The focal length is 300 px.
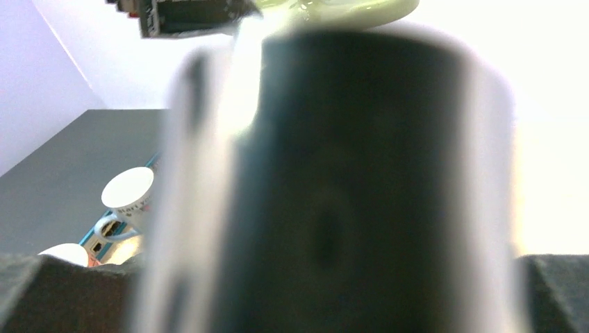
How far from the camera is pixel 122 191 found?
0.39 meters

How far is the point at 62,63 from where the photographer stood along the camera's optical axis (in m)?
0.68

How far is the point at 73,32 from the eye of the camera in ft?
2.12

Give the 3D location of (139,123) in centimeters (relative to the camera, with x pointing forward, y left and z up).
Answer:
(59.7, 32.1, 9.5)

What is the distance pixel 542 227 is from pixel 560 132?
19.9 cm

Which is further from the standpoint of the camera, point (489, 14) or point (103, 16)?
point (103, 16)

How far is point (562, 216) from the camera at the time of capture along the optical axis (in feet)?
1.16

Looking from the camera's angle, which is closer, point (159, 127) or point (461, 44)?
point (461, 44)

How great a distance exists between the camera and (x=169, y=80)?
0.67 m

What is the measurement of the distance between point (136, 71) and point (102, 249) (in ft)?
1.41

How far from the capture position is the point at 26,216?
44.9 cm

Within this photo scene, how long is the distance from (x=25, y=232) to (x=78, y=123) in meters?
0.30

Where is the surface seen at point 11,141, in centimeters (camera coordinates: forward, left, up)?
(59.7, 57.9, 6.1)

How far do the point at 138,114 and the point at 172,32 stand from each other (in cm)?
50.3

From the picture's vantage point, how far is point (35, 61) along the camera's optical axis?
2.065 feet

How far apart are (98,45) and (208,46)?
27.1cm

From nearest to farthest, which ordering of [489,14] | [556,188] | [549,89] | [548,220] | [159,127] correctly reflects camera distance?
1. [548,220]
2. [556,188]
3. [489,14]
4. [549,89]
5. [159,127]

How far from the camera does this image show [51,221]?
0.43 meters

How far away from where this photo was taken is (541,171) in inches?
15.93

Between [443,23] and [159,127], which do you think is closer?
[443,23]

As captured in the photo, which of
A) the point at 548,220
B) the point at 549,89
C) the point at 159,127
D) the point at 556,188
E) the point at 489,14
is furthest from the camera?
the point at 159,127

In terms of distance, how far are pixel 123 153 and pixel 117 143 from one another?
1.72 inches

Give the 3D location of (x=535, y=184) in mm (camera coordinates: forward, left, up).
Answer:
(391, -309, -17)
